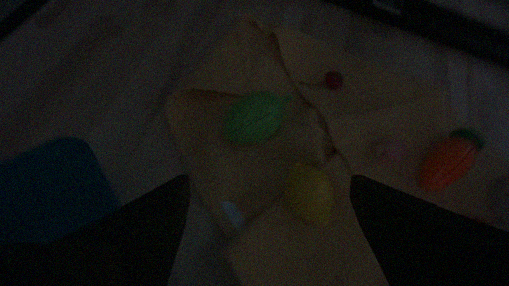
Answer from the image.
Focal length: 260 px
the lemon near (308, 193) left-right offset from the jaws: Right by 0.04 m
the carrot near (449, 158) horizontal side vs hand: Right
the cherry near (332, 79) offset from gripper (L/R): Right by 0.09 m
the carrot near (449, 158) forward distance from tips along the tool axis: 0.15 m
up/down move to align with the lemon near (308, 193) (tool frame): Down by 0.06 m
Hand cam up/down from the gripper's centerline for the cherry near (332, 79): Up
